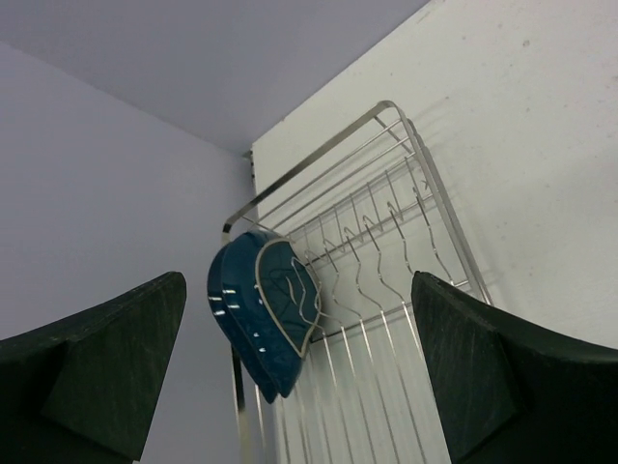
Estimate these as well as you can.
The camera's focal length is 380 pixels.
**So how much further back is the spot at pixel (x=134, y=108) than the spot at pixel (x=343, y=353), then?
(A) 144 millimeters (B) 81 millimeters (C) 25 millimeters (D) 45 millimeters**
A

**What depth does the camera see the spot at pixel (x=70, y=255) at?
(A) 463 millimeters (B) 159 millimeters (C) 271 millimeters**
A

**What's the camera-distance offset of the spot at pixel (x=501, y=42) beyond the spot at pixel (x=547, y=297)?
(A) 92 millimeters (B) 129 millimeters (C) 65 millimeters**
A

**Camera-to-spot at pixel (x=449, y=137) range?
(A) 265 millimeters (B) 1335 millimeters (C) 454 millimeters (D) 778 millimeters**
C

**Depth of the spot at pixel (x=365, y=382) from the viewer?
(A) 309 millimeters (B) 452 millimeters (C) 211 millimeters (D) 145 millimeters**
B

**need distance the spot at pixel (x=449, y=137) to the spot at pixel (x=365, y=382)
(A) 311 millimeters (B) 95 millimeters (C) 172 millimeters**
A

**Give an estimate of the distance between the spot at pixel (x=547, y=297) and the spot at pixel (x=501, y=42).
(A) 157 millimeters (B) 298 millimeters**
B

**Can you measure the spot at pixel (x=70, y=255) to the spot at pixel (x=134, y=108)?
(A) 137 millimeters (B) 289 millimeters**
B

